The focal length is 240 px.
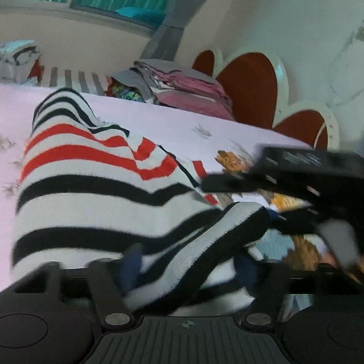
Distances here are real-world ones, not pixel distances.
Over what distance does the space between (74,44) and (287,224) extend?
5.947 feet

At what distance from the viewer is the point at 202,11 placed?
64.93 inches

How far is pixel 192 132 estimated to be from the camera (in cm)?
52.1

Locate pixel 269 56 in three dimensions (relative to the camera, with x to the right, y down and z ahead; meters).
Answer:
(0.530, -0.786, 1.276)

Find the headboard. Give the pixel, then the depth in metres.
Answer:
(249, 81), 1.390 metres

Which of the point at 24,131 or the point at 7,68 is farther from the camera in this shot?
the point at 7,68

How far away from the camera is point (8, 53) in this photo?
898 millimetres

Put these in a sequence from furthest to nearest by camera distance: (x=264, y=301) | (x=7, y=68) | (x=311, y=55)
(x=311, y=55) > (x=7, y=68) > (x=264, y=301)

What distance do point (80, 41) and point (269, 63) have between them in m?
1.30

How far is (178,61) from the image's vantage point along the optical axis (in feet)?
6.13

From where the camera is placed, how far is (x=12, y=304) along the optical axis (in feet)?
0.18

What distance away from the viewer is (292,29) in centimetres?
121.8

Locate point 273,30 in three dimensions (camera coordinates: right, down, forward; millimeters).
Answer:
(617, -1058, 1341)

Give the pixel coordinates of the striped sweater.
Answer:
[99, 188]

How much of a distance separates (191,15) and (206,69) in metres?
0.50

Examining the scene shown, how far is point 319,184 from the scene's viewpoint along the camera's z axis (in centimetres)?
13.7

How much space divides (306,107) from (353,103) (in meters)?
0.26

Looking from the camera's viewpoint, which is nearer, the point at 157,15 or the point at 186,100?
the point at 186,100

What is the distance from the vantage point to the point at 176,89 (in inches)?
40.82
